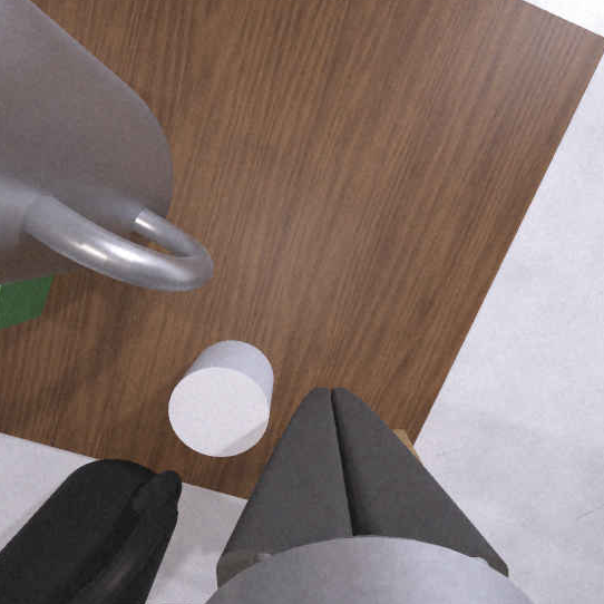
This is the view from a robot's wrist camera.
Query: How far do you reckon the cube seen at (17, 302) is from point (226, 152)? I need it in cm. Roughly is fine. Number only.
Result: 11
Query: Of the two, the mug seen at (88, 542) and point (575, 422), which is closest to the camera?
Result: mug seen at (88, 542)
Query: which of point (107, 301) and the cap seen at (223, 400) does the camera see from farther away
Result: point (107, 301)
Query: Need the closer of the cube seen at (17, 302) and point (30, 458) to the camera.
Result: cube seen at (17, 302)
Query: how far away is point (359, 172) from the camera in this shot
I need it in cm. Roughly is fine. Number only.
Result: 14
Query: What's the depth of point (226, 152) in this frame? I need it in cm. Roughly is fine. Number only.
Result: 14
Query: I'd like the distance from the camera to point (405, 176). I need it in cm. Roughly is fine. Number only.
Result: 15
